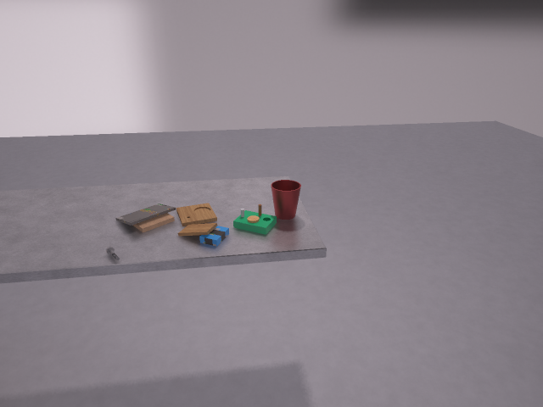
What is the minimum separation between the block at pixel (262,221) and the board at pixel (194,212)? approximately 63 millimetres
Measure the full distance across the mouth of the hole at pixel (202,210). approximately 51 millimetres
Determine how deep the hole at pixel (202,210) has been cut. approximately 5 millimetres
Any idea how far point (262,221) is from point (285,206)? approximately 84 millimetres
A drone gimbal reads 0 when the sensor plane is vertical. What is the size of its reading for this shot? approximately 25 degrees
